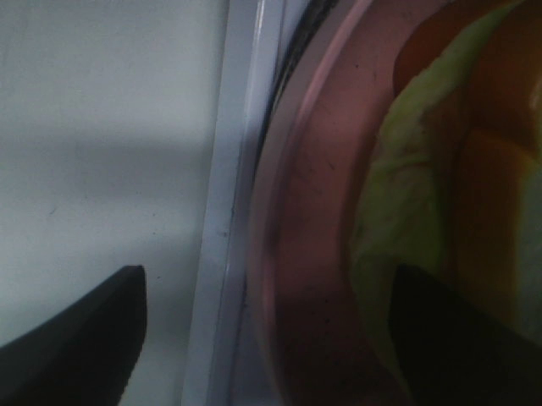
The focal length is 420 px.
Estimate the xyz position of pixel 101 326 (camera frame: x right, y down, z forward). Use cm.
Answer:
(-3.6, 2.9, 9.0)

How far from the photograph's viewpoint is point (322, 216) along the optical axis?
0.15 metres

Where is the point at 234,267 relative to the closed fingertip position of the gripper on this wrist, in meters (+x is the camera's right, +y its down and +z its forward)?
(-0.013, -0.003, 0.030)

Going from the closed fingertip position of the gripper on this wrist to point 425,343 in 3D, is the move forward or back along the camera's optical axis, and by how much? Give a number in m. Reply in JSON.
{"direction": "back", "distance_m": 0.020}

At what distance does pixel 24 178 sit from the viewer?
0.520ft

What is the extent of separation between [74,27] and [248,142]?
0.08 m

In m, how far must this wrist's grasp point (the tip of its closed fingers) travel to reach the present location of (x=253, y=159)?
0.05

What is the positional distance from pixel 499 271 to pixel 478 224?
0.050 ft

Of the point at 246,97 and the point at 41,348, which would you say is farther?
the point at 246,97

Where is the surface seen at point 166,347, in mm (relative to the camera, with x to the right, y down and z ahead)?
(-49, 75, 201)

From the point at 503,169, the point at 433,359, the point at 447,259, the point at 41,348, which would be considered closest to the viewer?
the point at 41,348

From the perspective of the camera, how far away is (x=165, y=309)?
7.71 inches

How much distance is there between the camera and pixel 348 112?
5.94 inches

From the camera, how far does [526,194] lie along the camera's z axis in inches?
5.01

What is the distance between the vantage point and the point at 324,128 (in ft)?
0.48

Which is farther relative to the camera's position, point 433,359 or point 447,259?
point 447,259

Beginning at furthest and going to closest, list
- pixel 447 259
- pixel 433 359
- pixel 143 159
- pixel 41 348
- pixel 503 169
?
1. pixel 143 159
2. pixel 447 259
3. pixel 503 169
4. pixel 433 359
5. pixel 41 348

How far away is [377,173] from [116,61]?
0.349 ft

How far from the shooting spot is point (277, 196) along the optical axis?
0.11 m

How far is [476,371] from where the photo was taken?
0.260 feet

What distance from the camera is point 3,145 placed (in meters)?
0.15

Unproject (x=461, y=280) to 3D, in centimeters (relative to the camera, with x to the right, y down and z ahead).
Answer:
(6.5, 3.2, 14.5)

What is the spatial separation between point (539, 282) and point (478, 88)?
0.06 meters

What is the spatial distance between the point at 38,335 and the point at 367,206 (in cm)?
10.6

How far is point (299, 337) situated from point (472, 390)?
0.268ft

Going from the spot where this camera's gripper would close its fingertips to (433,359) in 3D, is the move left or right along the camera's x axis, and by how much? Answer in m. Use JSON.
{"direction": "right", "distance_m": 0.037}

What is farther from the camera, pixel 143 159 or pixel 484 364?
pixel 143 159
